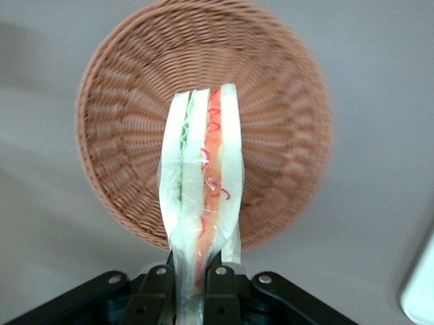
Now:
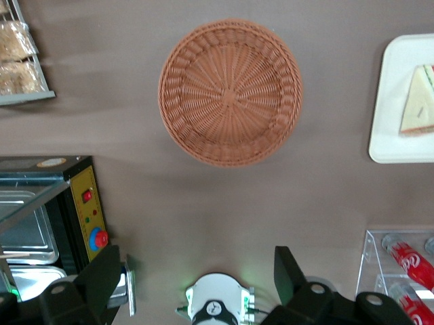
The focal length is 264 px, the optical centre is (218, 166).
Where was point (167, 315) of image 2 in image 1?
out of view
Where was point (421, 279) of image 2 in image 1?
out of view
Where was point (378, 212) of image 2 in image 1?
out of view
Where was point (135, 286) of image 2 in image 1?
out of view
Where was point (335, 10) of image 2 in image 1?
[418, 52]
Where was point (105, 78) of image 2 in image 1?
[17, 37]
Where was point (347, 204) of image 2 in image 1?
out of view
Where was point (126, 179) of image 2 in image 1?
[5, 203]
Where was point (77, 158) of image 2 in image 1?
out of view
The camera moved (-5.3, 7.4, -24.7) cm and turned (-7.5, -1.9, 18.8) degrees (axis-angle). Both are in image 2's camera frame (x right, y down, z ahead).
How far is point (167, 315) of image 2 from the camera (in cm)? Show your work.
Same point in image 1: out of view, so can't triangulate
Estimated depth ≈ 83.0 cm
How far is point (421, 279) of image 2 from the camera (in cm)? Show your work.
Same point in image 1: out of view, so can't triangulate
Estimated depth ≈ 59.4 cm
